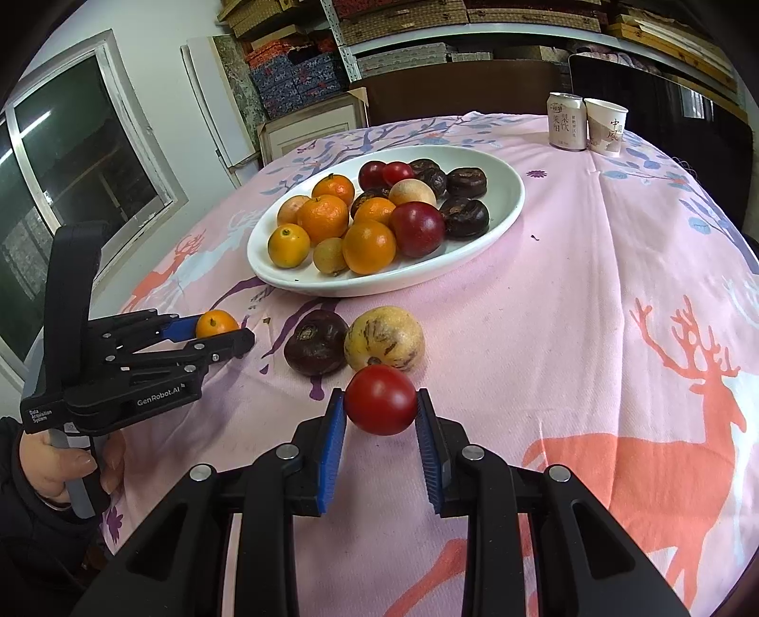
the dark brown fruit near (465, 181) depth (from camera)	0.236 m
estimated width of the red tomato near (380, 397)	0.029 m
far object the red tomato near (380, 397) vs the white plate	The white plate
